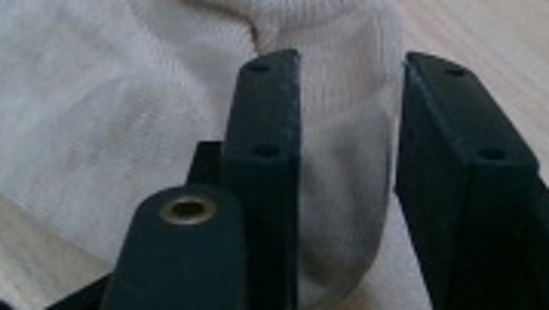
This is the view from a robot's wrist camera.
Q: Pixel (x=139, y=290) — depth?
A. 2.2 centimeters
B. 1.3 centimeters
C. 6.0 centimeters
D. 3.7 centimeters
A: C
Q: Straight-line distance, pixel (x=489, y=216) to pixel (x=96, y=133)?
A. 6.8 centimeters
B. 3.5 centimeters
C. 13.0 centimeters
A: A
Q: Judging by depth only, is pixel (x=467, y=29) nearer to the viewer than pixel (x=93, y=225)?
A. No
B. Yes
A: A
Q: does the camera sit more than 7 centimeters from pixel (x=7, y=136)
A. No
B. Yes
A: B
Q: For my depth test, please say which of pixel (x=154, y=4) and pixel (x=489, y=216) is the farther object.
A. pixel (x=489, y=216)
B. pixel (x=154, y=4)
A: B
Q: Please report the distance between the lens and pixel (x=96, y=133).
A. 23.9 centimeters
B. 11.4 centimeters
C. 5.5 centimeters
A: B
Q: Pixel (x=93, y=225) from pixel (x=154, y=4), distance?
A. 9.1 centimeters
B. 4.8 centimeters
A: B
